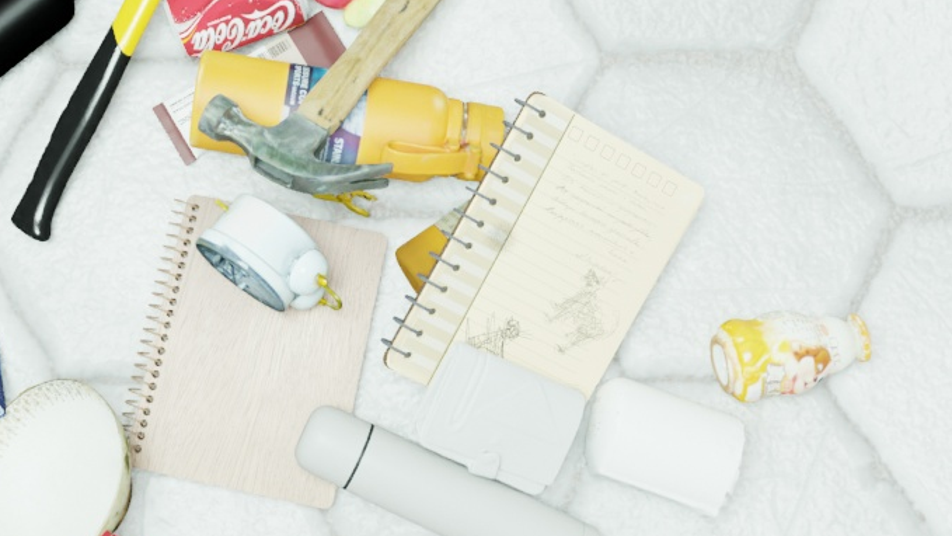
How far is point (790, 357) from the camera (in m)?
0.916
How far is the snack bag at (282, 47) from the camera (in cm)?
102.2
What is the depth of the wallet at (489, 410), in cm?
91.3
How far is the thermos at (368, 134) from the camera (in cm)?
97.2
